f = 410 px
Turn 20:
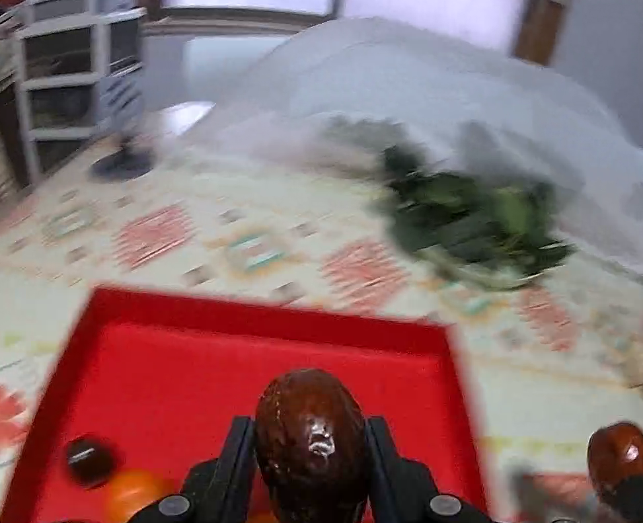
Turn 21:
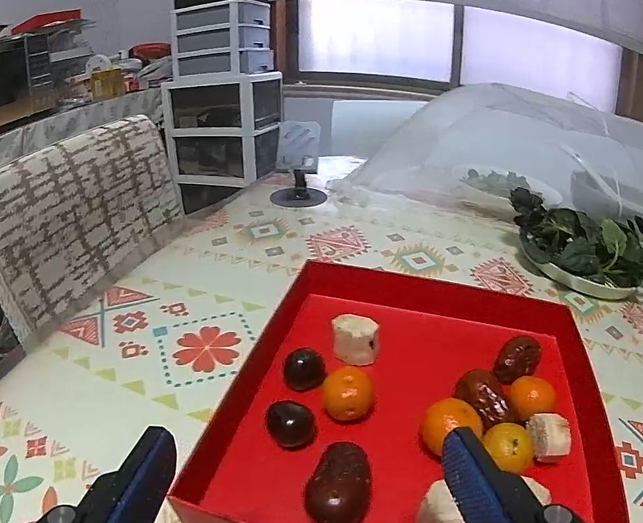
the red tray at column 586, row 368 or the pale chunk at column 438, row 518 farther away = The red tray.
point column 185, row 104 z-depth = 144.8 centimetres.
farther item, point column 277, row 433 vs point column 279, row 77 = Point column 279, row 77.
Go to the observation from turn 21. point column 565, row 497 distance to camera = 17.6 centimetres.
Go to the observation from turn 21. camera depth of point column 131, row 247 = 63.7 centimetres.
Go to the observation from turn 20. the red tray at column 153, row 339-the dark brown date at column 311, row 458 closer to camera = The dark brown date.
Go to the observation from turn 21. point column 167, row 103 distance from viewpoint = 144.2 centimetres.
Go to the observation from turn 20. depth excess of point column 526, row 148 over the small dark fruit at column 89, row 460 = 33.9 centimetres.
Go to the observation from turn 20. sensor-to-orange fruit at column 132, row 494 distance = 13.7 centimetres.
